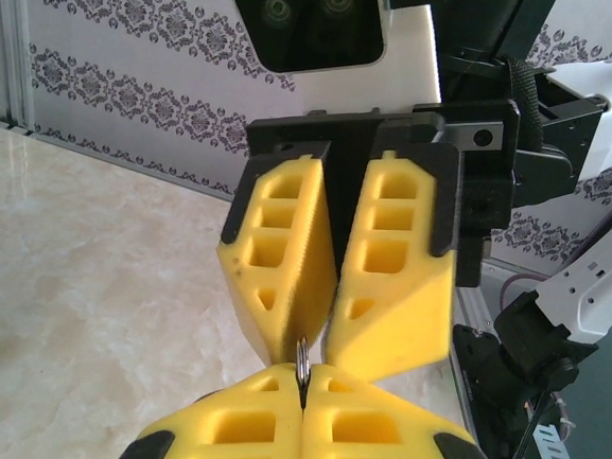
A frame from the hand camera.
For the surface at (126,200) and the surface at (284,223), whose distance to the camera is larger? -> The surface at (126,200)
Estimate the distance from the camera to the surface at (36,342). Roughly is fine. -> Approximately 38 cm
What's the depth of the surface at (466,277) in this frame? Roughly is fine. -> Approximately 16 cm
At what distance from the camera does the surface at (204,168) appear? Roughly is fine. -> Approximately 72 cm
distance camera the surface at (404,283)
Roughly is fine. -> Approximately 10 cm
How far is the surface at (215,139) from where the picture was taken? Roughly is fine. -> Approximately 69 cm
